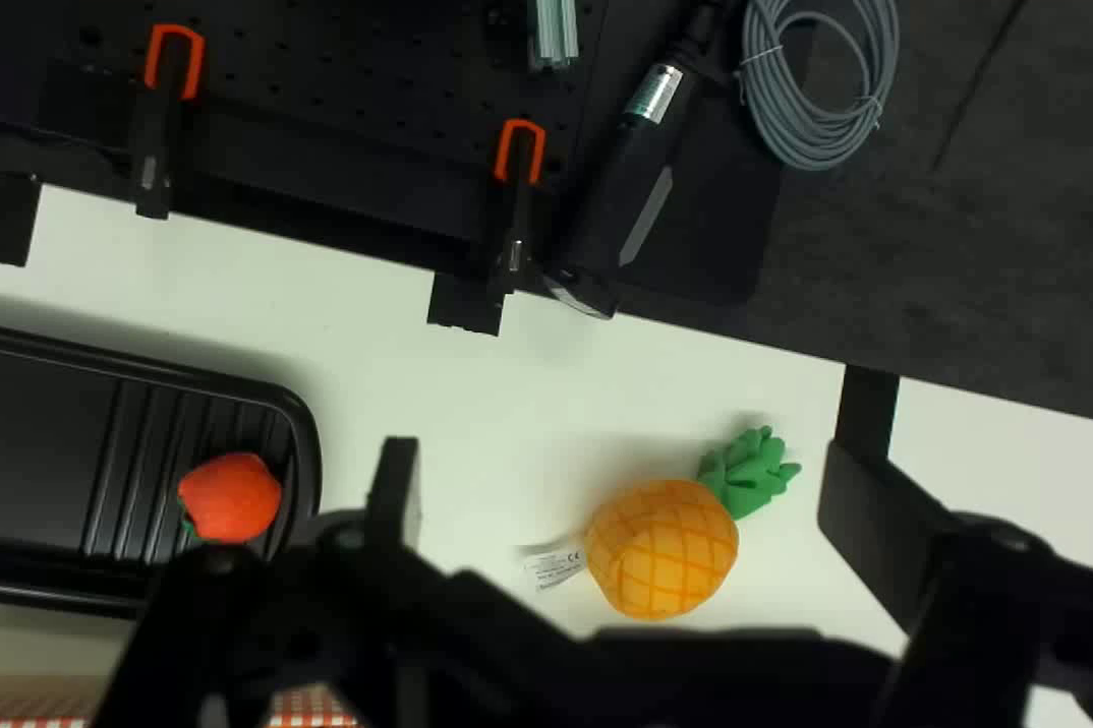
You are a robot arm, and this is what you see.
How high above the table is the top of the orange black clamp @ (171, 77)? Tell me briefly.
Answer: Its top is 0.034 metres up.
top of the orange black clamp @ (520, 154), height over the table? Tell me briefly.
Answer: It reaches 0.037 metres.
